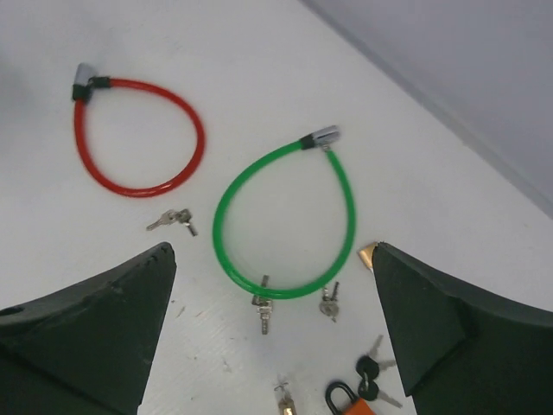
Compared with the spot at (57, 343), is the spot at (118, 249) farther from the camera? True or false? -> True.
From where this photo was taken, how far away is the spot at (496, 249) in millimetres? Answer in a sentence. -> That's 457 millimeters.
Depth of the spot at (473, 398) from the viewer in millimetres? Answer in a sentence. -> The camera is 77 millimeters from the spot at (473, 398).
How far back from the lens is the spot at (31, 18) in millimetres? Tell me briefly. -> Estimated at 551 millimeters.
